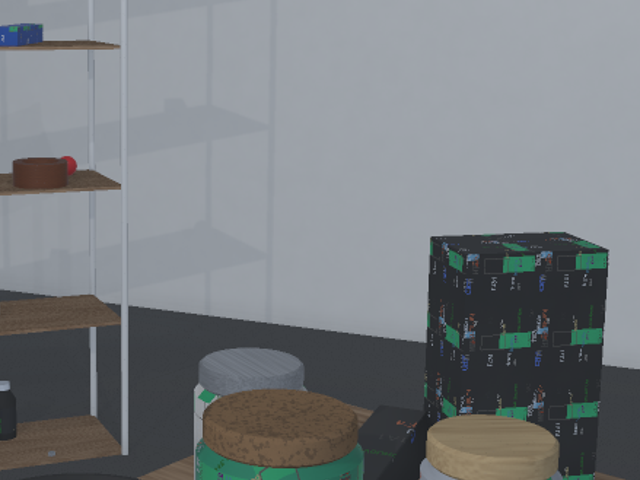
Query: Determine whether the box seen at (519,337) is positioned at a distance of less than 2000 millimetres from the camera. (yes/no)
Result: Yes
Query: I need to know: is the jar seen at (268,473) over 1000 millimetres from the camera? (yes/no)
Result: No
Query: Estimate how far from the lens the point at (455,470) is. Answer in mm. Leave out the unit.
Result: 623
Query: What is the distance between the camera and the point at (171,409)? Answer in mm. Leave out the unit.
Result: 2885
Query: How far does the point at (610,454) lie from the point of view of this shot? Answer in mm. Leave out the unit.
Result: 2719
